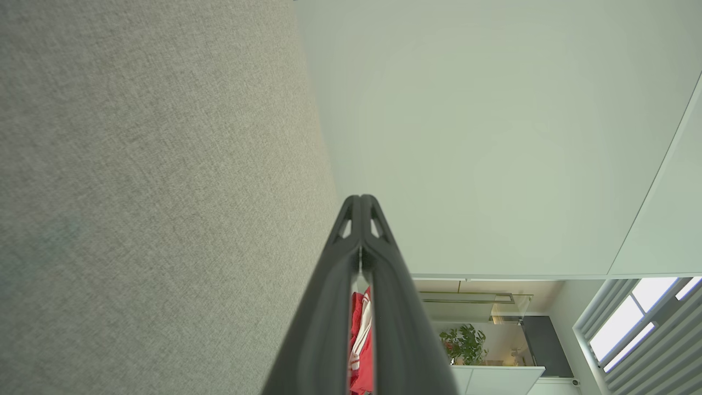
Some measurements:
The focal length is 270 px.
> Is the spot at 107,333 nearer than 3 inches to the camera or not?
no
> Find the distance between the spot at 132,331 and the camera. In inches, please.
4.9 inches
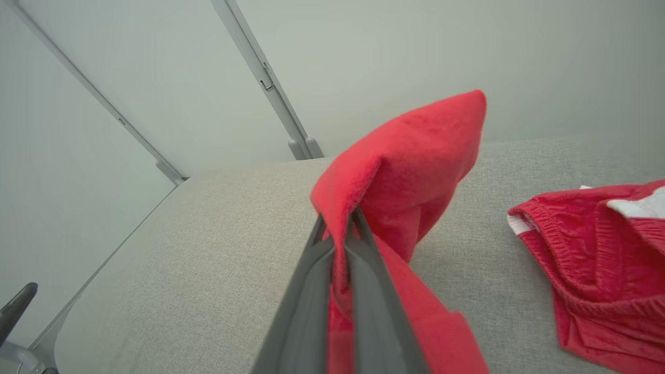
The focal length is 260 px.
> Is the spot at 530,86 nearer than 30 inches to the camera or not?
yes
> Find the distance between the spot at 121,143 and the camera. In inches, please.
44.2 inches
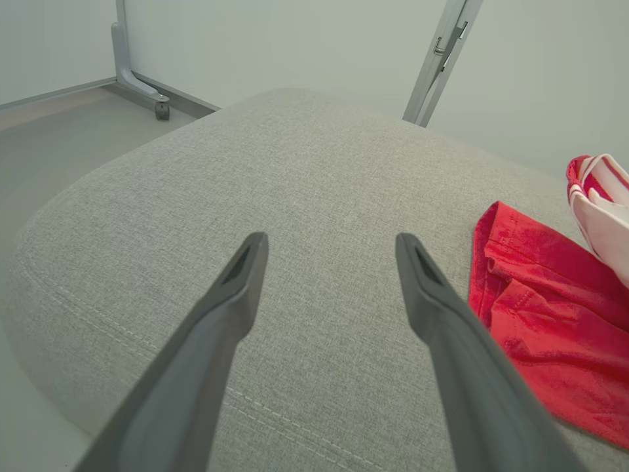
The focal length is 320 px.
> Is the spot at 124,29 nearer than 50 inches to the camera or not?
yes
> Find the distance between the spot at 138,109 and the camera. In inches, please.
38.3 inches
